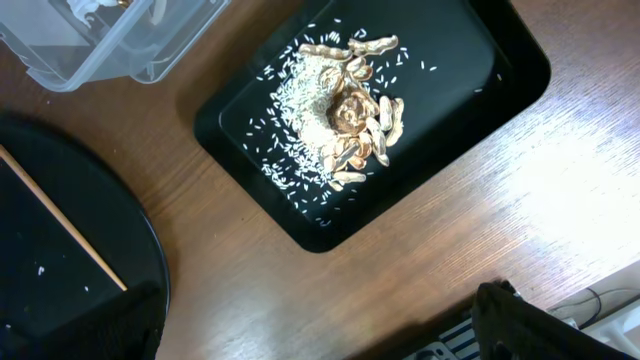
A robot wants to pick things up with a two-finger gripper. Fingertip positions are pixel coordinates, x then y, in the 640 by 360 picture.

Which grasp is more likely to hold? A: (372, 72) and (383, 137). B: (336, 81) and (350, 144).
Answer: B

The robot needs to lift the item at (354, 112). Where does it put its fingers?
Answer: [[313, 128], [386, 92]]

